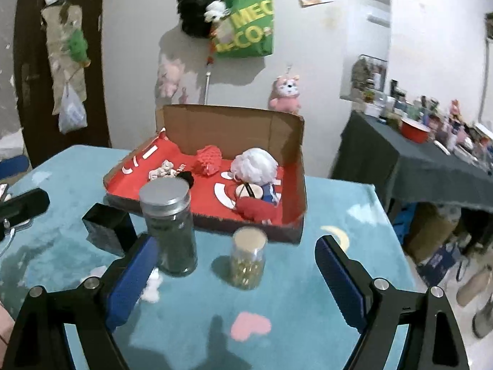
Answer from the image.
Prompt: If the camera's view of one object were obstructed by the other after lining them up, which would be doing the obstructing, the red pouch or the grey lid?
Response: the grey lid

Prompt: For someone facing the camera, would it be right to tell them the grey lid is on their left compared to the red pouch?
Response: no

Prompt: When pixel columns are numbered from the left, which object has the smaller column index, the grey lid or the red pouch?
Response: the grey lid

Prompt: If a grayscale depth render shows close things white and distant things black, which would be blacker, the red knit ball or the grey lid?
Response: the red knit ball

